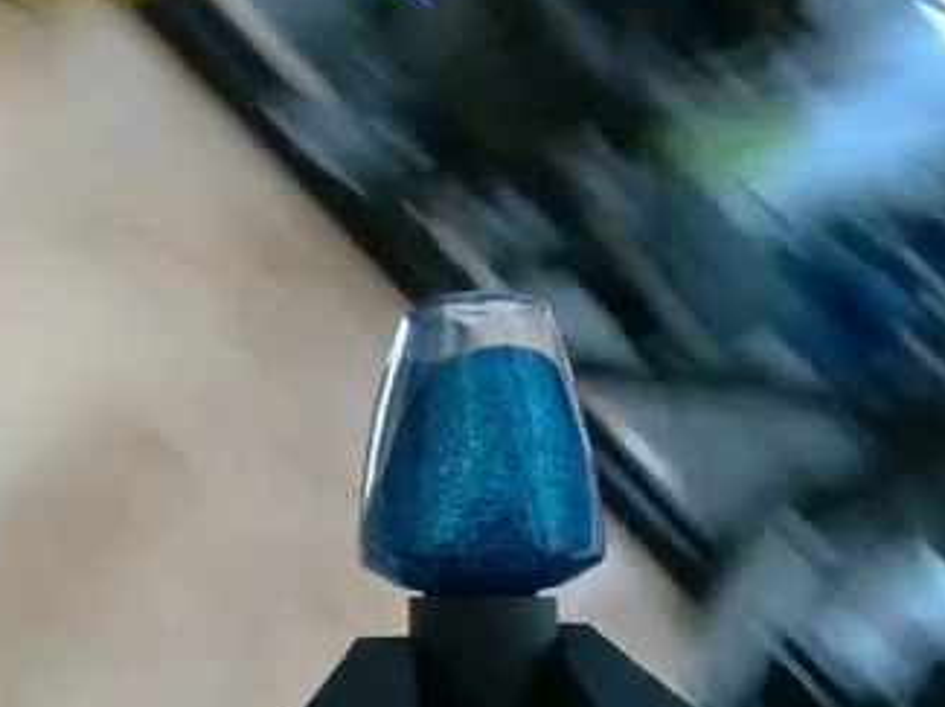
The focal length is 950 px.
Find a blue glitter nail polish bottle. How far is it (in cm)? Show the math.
Pixel: (481, 496)
Edge pixels: (371, 450), (586, 440)
Apparent size = sqrt((586 - 371)^2 + (450 - 440)^2) = 215 px
Physical size ≈ 2.3 cm
Depth = focal length * physical size / apparent size = 950 * 2.3 / 215 = 10.2 cm
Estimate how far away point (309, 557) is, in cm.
40.3
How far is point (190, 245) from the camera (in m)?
0.465
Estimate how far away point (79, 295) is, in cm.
38.4
